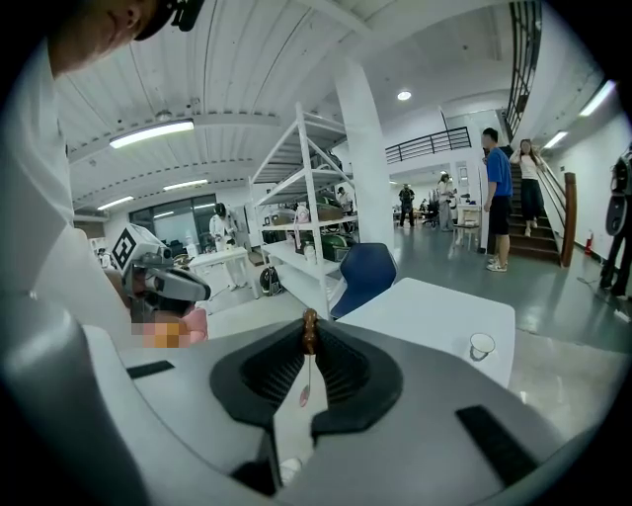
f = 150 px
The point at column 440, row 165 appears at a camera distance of 426.5 centimetres.
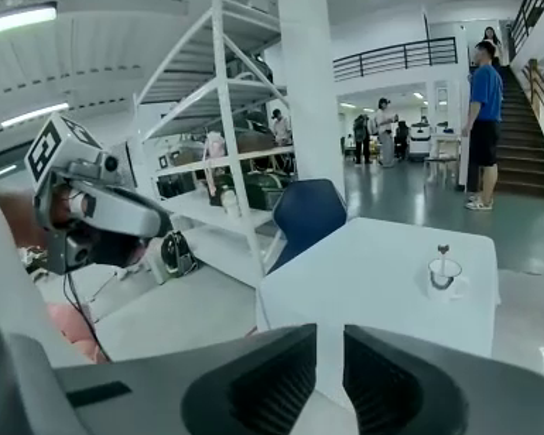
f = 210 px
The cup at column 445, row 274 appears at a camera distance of 36.1 centimetres.
